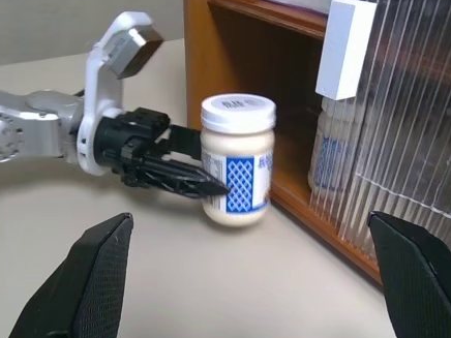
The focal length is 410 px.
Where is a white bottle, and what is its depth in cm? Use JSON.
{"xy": [238, 121], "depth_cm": 28.2}
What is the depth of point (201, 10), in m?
0.376
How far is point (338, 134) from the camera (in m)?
0.291
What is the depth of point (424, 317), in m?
0.079
